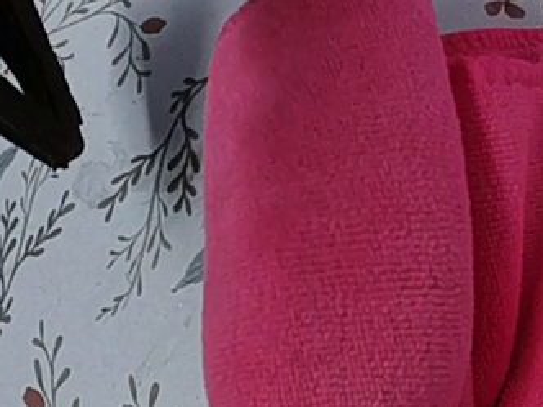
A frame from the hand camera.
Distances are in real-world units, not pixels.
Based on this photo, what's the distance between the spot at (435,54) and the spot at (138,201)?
10.2 cm

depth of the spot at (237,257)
8.6 cm

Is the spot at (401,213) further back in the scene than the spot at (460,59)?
no

